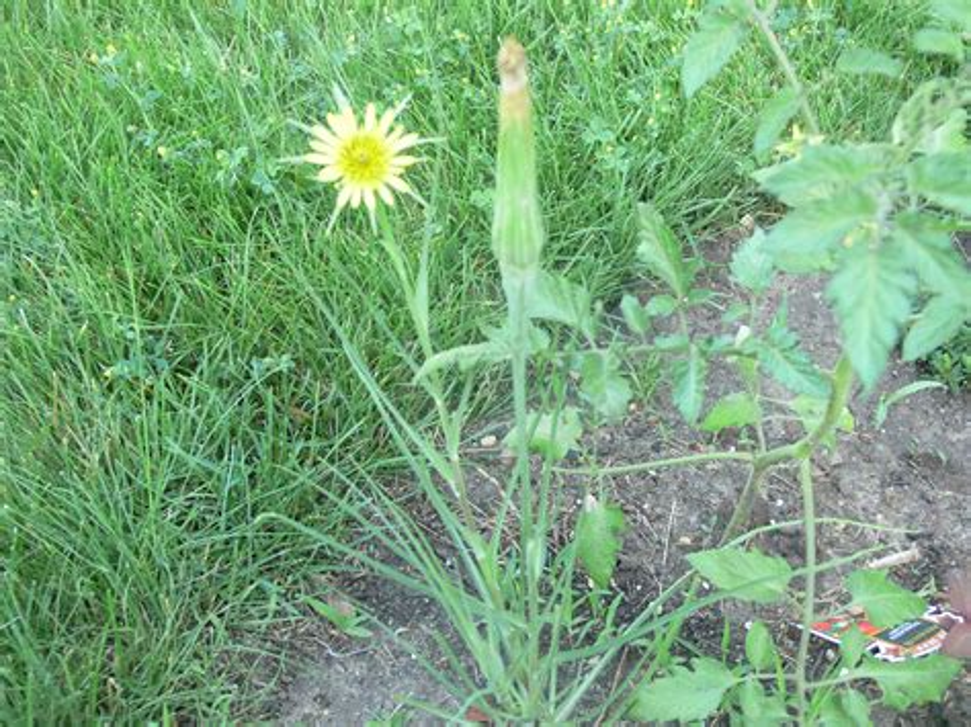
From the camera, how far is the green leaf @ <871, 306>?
601 millimetres.
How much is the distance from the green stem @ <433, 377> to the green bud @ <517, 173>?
153 millimetres.
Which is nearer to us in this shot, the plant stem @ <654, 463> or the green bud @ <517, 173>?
The green bud.
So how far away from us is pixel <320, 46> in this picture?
1073 millimetres.
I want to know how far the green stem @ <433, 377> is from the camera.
749 millimetres.
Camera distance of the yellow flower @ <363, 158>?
735 millimetres.
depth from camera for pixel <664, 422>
950 millimetres.
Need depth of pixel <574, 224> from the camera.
1011 millimetres.
